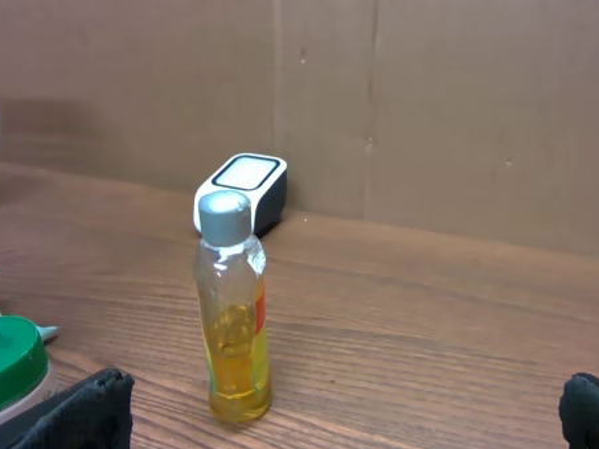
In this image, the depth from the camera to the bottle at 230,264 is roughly 260 mm.
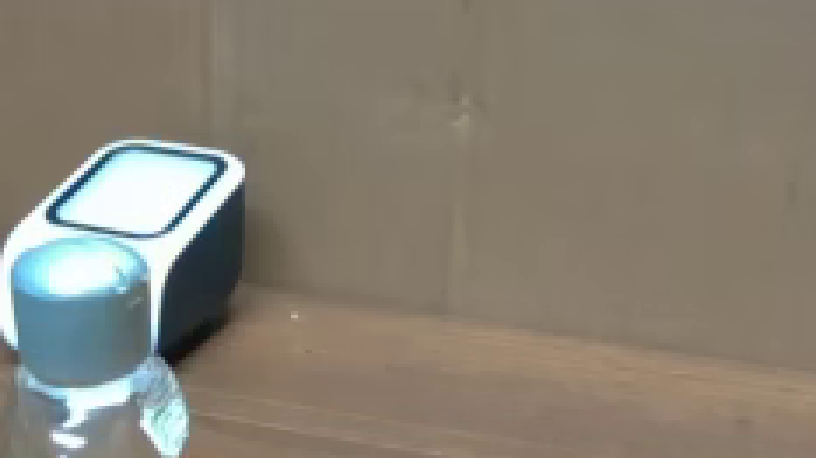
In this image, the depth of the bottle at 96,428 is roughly 263 mm.
